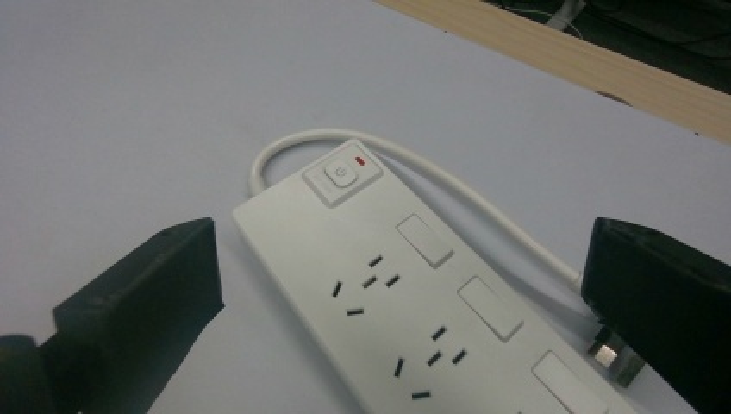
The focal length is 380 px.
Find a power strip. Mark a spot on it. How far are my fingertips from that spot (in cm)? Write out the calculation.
Where the fingertips would meet: pixel (394, 228), depth ≈ 11.2 cm
Power strip: pixel (435, 340), depth ≈ 16.4 cm
Ahead = object depth - fingertip depth = 16.4 - 11.2 = 5.2 cm
Right of the fingertips ≈ 2.2 cm
Down from the fingertips ≈ 5.2 cm
Total distance = sqrt(ahead^2 + right^2 + down^2) = sqrt(5.2^2 + 2.2^2 + 5.2^2) = 7.7 cm
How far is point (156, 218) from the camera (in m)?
0.221
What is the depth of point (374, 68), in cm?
29.5
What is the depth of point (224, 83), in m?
0.282
